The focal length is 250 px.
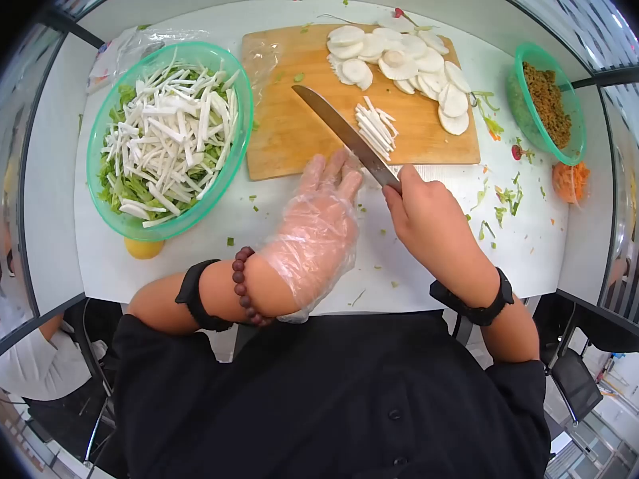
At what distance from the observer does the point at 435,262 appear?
0.709 ft

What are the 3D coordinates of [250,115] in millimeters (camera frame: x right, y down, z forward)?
(-68, -120, 209)

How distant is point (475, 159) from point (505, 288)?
7.45 inches

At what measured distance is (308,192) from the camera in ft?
0.759

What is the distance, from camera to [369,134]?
27.0 cm

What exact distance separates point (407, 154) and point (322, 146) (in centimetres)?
10.6

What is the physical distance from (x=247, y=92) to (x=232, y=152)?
2.50 inches

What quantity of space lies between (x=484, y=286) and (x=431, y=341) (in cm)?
13.4

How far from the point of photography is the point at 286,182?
29.3 centimetres

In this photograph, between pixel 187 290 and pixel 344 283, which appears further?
pixel 344 283

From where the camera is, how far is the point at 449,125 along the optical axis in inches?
10.62

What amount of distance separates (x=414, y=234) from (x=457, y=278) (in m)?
0.061

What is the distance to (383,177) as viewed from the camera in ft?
0.883

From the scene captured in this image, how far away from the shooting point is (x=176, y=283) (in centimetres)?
21.6

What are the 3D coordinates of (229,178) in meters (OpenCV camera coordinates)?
(-0.086, -0.059, 0.219)

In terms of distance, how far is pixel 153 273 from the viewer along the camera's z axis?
28.1 centimetres

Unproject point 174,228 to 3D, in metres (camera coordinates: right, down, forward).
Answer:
(-0.151, -0.013, 0.223)

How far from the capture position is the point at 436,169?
11.91 inches

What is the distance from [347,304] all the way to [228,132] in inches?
10.19
